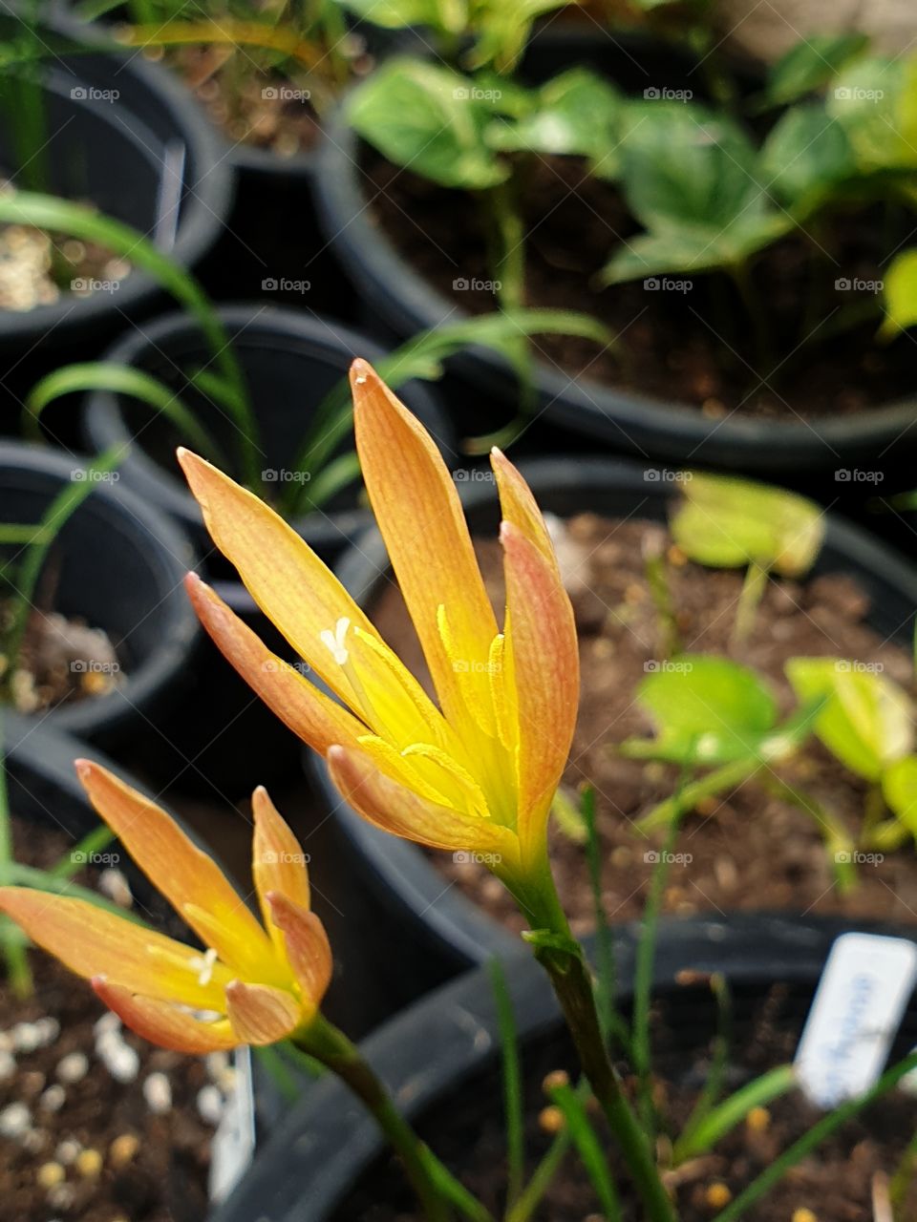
Along the camera's viewing axis, the rain lily flower near (465,646) is 238 millimeters out.
Between the rain lily flower near (465,646) and the yellow flower petal near (424,533), the distance is 15 millimeters.
The straight-line distance between the spot at (675,987) and the spot at (666,1025) is 9 millimeters.
